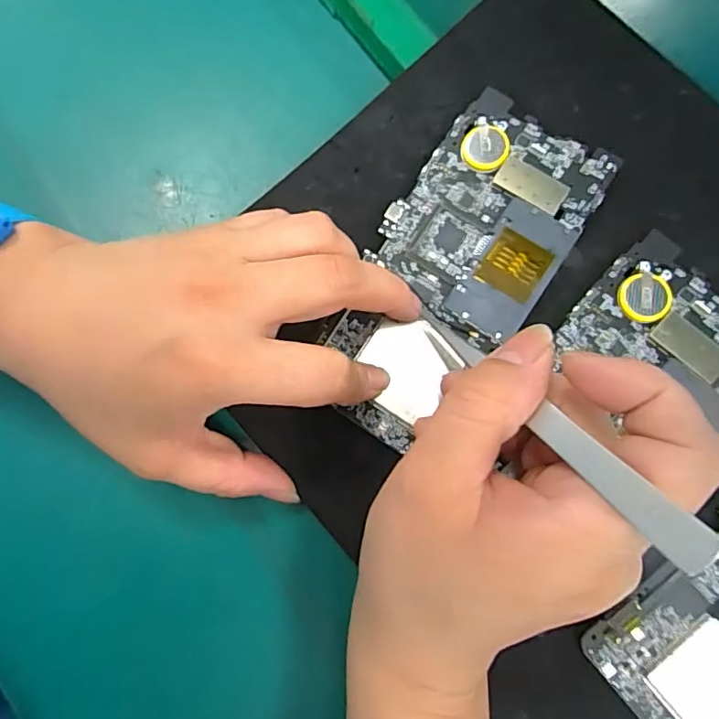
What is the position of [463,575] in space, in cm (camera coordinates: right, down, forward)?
(2.7, 5.7, 13.8)

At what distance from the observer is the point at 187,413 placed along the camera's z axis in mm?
182

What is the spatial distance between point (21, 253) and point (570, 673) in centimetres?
25.7

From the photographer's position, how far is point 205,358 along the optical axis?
17.2 centimetres

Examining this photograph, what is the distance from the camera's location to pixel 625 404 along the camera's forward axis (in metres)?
0.137

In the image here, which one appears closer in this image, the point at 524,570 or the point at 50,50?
the point at 524,570

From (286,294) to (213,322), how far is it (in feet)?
0.087

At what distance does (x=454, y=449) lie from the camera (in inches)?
5.79

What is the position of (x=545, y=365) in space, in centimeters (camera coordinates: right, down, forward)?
(5.3, 0.2, 15.1)

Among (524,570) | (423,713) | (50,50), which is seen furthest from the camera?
(50,50)

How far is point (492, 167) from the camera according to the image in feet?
0.751

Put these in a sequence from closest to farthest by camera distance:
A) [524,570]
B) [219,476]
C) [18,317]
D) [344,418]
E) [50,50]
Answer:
[524,570], [18,317], [219,476], [344,418], [50,50]

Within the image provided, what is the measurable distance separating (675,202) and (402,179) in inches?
4.65

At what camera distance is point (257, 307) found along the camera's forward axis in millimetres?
179

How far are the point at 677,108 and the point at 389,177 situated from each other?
5.09 inches

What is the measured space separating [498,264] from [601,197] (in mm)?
53

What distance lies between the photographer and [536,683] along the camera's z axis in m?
0.205

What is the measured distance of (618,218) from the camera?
225mm

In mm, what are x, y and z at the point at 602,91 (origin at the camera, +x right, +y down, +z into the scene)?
(109, -120, 235)

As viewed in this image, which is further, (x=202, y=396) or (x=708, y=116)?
(x=708, y=116)

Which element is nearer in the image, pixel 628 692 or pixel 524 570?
pixel 524 570

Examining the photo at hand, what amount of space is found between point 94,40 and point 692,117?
15.02 inches

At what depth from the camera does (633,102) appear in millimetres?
233
